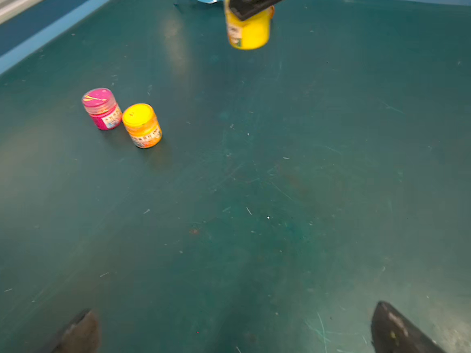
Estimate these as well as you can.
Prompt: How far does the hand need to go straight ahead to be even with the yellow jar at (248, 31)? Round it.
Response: 16cm or so.

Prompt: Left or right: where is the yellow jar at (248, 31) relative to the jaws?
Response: right

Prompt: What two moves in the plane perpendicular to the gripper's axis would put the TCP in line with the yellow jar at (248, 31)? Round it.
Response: The gripper should go 1cm to the right and 7cm up.

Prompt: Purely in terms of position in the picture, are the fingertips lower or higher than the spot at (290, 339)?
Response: In the picture, the fingertips appear higher than the spot at (290, 339).

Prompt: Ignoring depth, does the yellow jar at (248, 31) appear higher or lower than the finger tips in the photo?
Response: In the photo, the yellow jar at (248, 31) appears higher than the finger tips.

